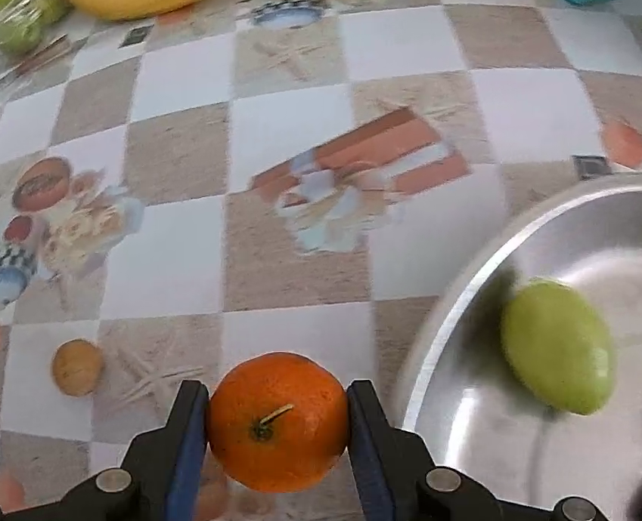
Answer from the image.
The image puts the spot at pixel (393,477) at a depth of 0.08 m.
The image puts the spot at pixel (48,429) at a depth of 0.19 m.
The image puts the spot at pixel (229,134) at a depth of 0.24 m.
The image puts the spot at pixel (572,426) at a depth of 0.16 m.
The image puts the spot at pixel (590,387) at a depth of 0.14 m.
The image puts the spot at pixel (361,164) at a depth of 0.21 m.
